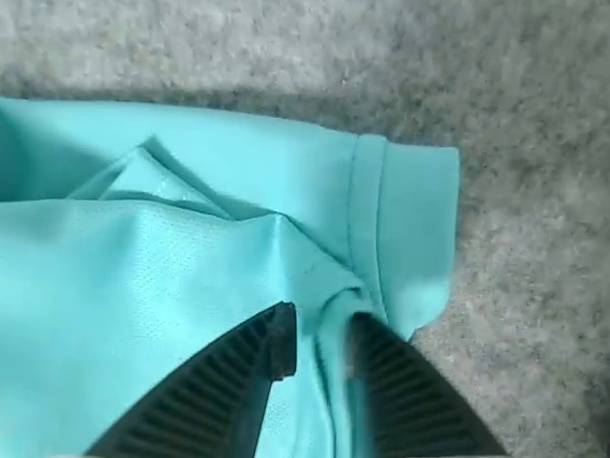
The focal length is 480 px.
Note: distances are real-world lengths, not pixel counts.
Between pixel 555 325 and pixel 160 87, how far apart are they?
152 millimetres

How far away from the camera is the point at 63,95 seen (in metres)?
0.15

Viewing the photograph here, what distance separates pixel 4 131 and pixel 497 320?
165 mm

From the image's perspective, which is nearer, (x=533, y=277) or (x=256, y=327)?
(x=256, y=327)

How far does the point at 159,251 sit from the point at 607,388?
165mm

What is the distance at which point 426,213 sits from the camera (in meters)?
0.13

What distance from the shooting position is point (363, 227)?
135mm

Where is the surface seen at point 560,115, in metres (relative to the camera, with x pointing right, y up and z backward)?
(0.075, 0.034, -0.140)

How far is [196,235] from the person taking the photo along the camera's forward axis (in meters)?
0.14

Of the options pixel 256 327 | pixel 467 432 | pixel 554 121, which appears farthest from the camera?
pixel 554 121

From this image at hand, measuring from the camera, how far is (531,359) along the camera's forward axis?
0.17 meters

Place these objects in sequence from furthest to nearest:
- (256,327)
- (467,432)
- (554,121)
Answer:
(554,121) → (256,327) → (467,432)

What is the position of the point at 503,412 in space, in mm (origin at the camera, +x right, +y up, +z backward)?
(76, -70, -180)

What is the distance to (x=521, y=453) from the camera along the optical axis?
0.612ft

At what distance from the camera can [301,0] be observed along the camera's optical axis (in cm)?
13.5

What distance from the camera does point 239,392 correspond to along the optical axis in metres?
0.10

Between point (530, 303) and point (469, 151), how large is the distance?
0.192 feet

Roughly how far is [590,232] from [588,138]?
0.100 ft

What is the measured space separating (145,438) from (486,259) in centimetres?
11.8

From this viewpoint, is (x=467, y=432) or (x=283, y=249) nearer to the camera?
(x=467, y=432)

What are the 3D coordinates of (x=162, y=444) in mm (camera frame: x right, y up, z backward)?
(-24, -36, -82)

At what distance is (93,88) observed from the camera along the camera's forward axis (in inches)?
5.79
